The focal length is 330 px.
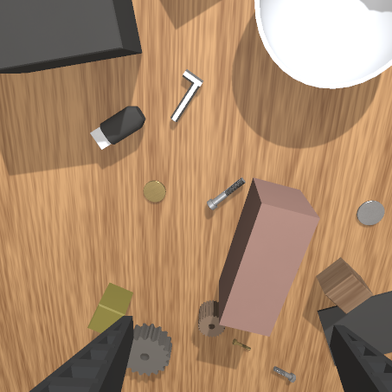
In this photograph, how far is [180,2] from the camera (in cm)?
23.6

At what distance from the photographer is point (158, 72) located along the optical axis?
0.833 feet

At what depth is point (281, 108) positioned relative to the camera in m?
0.258

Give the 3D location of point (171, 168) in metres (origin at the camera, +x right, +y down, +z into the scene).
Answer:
(-0.020, -0.024, 0.281)

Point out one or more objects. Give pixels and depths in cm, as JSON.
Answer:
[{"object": "block", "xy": [264, 256], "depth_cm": 23.9}, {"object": "bowl", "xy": [339, 29], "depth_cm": 23.2}, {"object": "hex key", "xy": [188, 94], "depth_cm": 25.3}, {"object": "bolt", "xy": [225, 194], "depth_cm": 27.8}, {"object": "gear", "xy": [209, 319], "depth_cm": 30.7}, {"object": "coin", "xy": [154, 191], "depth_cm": 28.7}]

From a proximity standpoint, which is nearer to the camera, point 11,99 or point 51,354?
point 11,99

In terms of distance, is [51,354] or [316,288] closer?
[316,288]

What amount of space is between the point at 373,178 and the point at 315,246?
0.254 feet

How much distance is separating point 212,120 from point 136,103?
0.062 m

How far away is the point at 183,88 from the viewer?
0.257 metres

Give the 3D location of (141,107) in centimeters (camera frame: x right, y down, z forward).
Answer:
(-4.3, -7.0, 26.4)

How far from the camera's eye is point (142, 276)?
0.321 m

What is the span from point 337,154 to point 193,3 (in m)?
0.160

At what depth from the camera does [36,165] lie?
0.287 m

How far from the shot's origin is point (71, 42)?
0.198 meters

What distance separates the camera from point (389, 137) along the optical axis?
0.260 meters

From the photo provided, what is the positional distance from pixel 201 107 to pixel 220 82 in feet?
0.077
